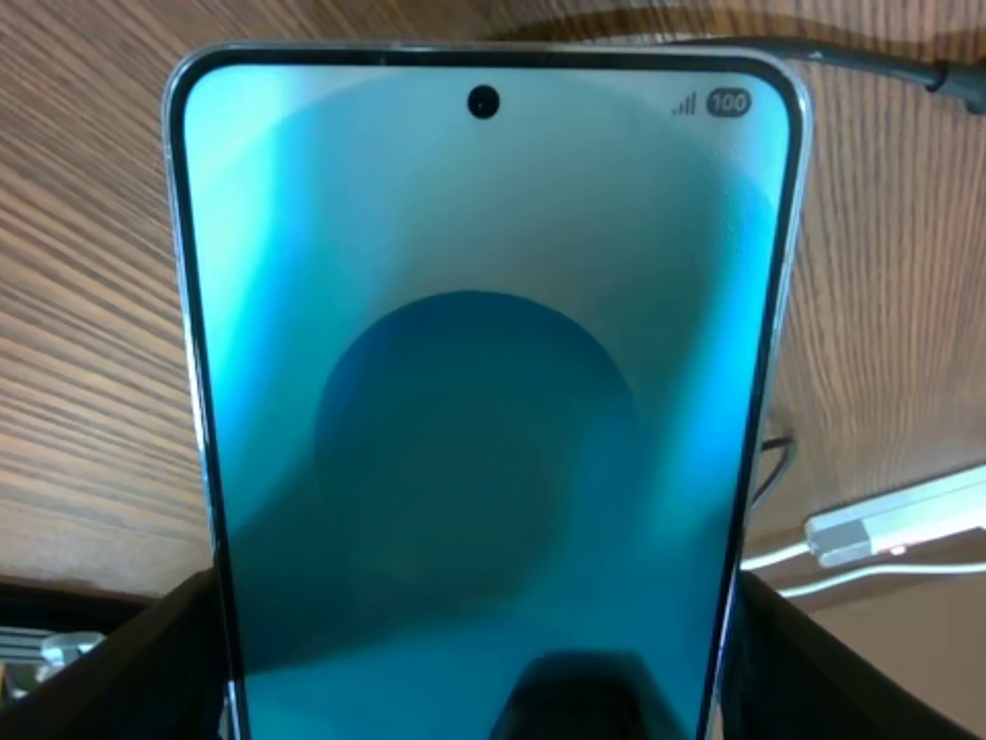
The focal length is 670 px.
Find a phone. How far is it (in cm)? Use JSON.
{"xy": [485, 223], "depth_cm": 6.9}
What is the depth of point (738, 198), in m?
0.068
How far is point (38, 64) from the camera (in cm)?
11.1
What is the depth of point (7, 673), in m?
0.326
